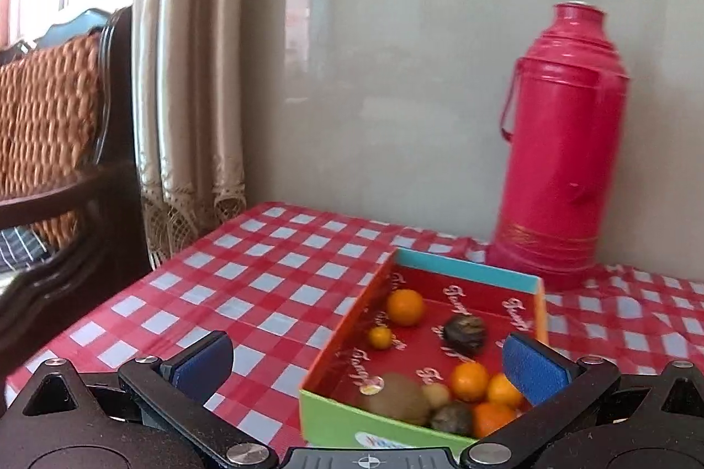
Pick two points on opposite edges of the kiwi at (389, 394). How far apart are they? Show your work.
Real size ≈ 5.2 cm
Opposite edges: (361, 386), (430, 406)
Apparent size = √((430 - 361)² + (406 - 386)²) = 72 px
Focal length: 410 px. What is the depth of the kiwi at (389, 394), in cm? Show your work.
Distance from the camera = focal length · real size / apparent size = 410 · 5.2 / 72 = 29.6 cm
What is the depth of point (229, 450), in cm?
6.1
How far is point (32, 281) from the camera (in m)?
0.570
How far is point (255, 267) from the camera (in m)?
0.503
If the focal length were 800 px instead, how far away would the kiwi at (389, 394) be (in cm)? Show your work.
Distance from the camera = focal length · real size / apparent size = 800 · 5.2 / 72 = 57.8 cm
